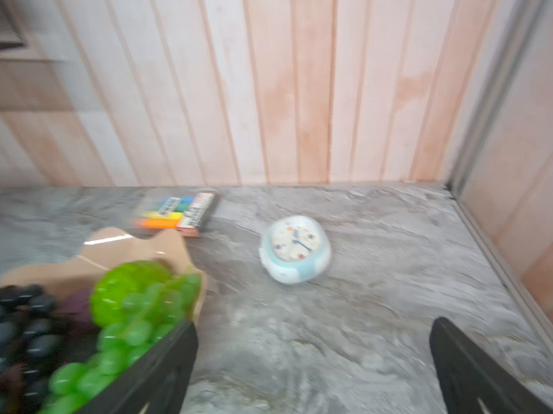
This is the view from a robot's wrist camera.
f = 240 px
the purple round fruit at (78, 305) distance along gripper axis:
0.126 meters
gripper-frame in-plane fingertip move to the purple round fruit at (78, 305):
0.253 meters left, then 0.135 meters down
